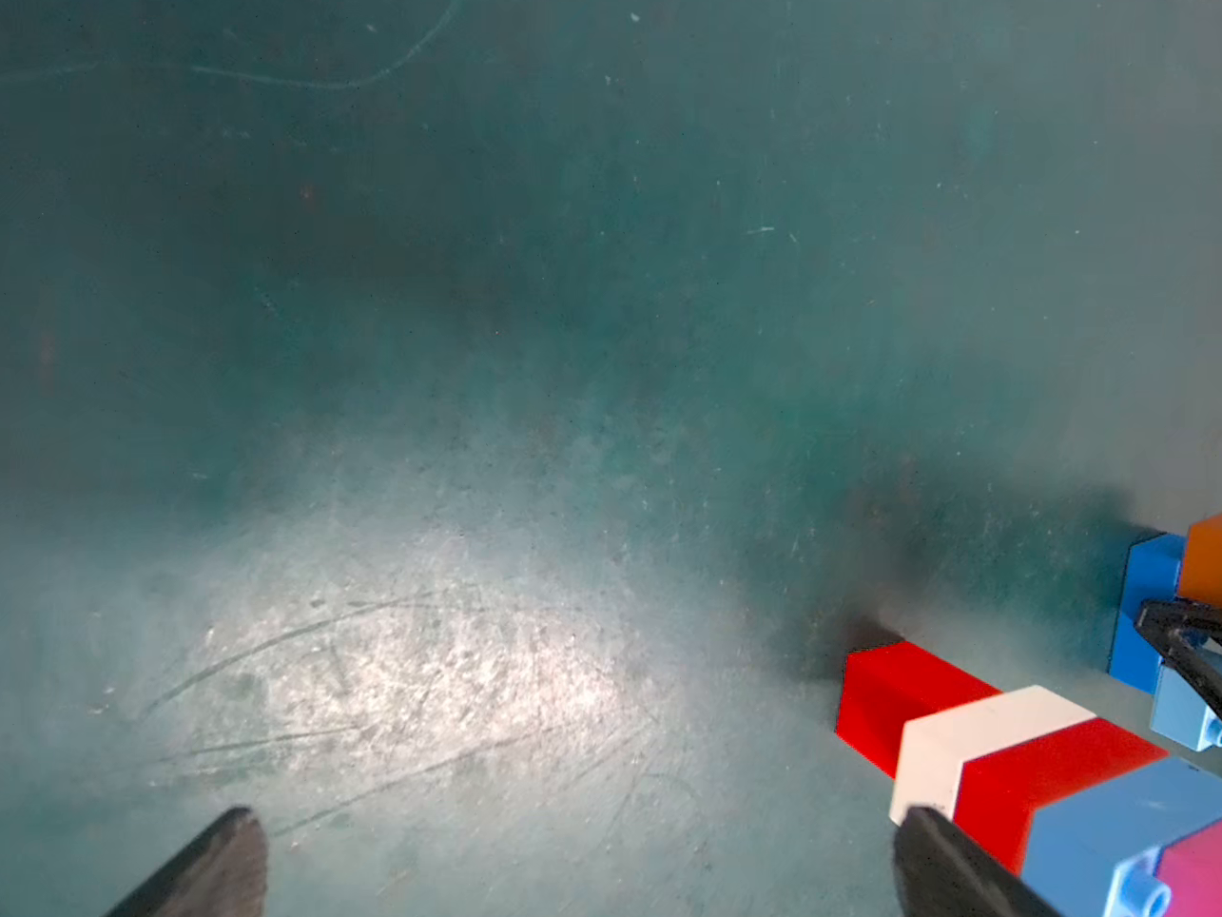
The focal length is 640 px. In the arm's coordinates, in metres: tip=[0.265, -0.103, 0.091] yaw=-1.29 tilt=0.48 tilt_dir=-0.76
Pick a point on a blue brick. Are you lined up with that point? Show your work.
Blue brick: pixel (1104, 834)
Where the gripper would land: (453, 636)
Error right in the image ≈ 0.135 m
Error up in the image ≈ -0.039 m
Image right, in the arm's axes = (cos(yaw), sin(yaw)) = (cos(-1.29), sin(-1.29)) = (0.277, -0.961)
Image up, in the arm's axes = (-sin(yaw), cos(yaw)) = (0.961, 0.277)
Move = error right · image right + error up · image up = 0.135 · (0.277, -0.961) + (-0.039) · (0.961, 0.277) = (0.000, -0.141) m
New position = tip + move = (0.265, -0.103) + (0.000, -0.141) = (0.265, -0.244) m
Distance to move = √(0.000² + (-0.141)²) = 0.141 m
Lined up (within 0.02 m)? 0.141 ≥ 0.02, so no
